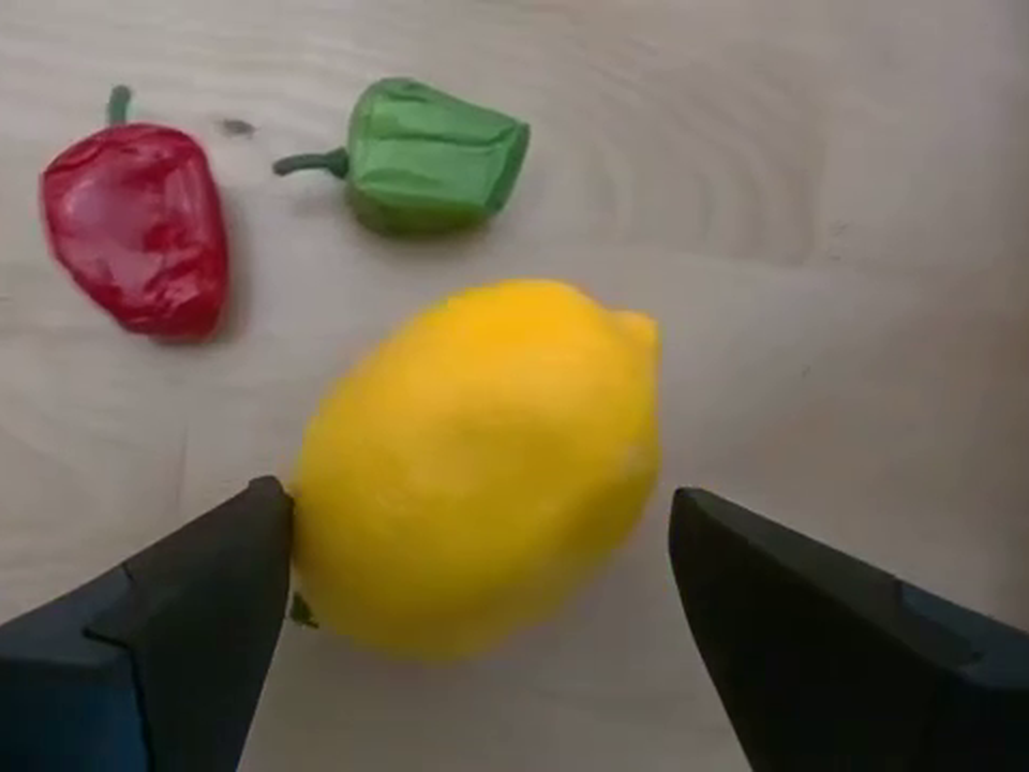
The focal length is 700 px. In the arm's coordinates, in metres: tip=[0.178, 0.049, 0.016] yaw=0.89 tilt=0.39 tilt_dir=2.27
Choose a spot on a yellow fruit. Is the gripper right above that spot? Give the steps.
Yellow fruit: at (481, 457)
Where the gripper would land: (494, 508)
Error right in the image ≈ -0.003 m
Error up in the image ≈ 0.009 m
Image right, in the arm's axes = (cos(yaw), sin(yaw)) = (cos(0.89), sin(0.89)) = (0.629, 0.777)
Image up, in the arm's axes = (-sin(yaw), cos(yaw)) = (-0.777, 0.629)
Move = error right * image right + error up * image up = -0.003 * (0.629, 0.777) + 0.009 * (-0.777, 0.629) = (-0.009, 0.003) m
Goal = tip + move = (0.178, 0.049) + (-0.009, 0.003) = (0.169, 0.052) m
Length of the move = sqrt((-0.009)^2 + 0.003^2) = 0.009 m
Lined up (within 0.02 m)? 0.009 < 0.02, so yes
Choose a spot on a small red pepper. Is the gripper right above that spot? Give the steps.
Small red pepper: at (129, 189)
Where the gripper would land: (494, 508)
Error right in the image ≈ -0.060 m
Error up in the image ≈ 0.052 m
Image right, in the arm's axes = (cos(yaw), sin(yaw)) = (cos(0.89), sin(0.89)) = (0.629, 0.777)
Image up, in the arm's axes = (-sin(yaw), cos(yaw)) = (-0.777, 0.629)
Move = error right * image right + error up * image up = -0.060 * (0.629, 0.777) + 0.052 * (-0.777, 0.629) = (-0.078, -0.014) m
Goal = tip + move = (0.178, 0.049) + (-0.078, -0.014) = (0.100, 0.035) m
Length of the move = sqrt((-0.078)^2 + (-0.014)^2) = 0.079 m
Lined up (within 0.02 m)? 0.079 >= 0.02, so no
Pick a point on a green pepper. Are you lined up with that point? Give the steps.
Green pepper: at (429, 159)
Where the gripper would land: (494, 508)
Error right in the image ≈ -0.009 m
Error up in the image ≈ 0.059 m
Image right, in the arm's axes = (cos(yaw), sin(yaw)) = (cos(0.89), sin(0.89)) = (0.629, 0.777)
Image up, in the arm's axes = (-sin(yaw), cos(yaw)) = (-0.777, 0.629)
Move = error right * image right + error up * image up = -0.009 * (0.629, 0.777) + 0.059 * (-0.777, 0.629) = (-0.052, 0.030) m
Goal = tip + move = (0.178, 0.049) + (-0.052, 0.030) = (0.126, 0.079) m
Length of the move = sqrt((-0.052)^2 + 0.030^2) = 0.060 m
Lined up (within 0.02 m)? 0.060 >= 0.02, so no
